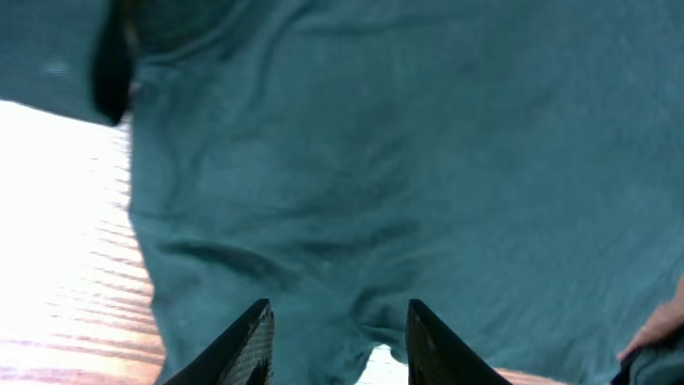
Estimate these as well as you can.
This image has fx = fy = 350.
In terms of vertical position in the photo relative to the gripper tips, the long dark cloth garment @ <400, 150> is further up.
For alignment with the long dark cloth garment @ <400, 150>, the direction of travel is right.
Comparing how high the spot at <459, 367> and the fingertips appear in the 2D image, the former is lower.
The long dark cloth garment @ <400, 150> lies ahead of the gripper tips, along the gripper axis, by 12 centimetres.
